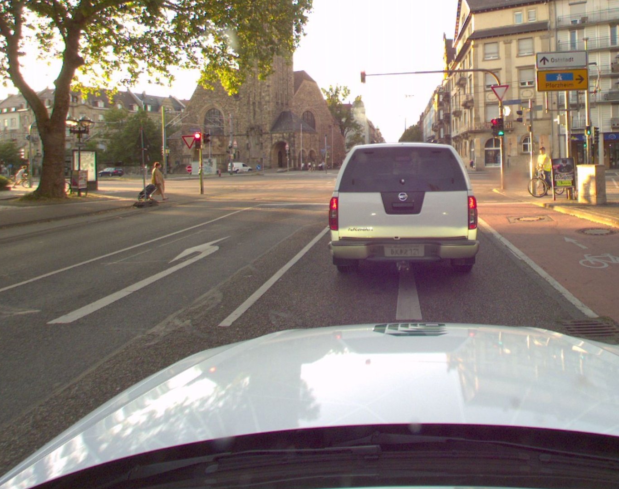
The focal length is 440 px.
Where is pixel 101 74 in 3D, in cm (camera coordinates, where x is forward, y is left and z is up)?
(2489, 1073, 902)

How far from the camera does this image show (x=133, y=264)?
7671mm

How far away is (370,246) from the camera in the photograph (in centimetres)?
520

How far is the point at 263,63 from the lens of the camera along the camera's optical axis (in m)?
20.9

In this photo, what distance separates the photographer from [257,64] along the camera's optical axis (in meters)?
22.9

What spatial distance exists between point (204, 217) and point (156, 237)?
3070 mm

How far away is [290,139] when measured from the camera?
249 ft

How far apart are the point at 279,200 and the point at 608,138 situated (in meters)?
39.5

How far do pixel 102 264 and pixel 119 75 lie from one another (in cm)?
2335

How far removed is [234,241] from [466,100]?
47394 millimetres

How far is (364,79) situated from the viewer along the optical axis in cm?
2079

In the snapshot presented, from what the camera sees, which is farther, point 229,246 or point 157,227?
point 157,227

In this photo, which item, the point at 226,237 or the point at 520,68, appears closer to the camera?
the point at 226,237

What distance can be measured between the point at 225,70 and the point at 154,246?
1965cm

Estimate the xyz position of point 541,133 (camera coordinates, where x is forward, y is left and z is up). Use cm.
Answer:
(4260, -2507, 1138)

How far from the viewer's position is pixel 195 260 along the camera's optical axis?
749cm

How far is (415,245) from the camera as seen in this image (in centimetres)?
512

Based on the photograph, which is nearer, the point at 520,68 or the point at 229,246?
the point at 229,246

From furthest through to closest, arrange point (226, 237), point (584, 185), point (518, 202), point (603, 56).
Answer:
point (603, 56) → point (518, 202) → point (584, 185) → point (226, 237)

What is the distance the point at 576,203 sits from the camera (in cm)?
1027

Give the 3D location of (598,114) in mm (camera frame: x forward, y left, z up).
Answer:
(39129, -29805, 12686)

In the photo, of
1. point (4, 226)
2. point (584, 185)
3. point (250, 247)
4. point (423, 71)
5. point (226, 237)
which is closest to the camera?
point (250, 247)

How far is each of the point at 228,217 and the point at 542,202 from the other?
8827mm
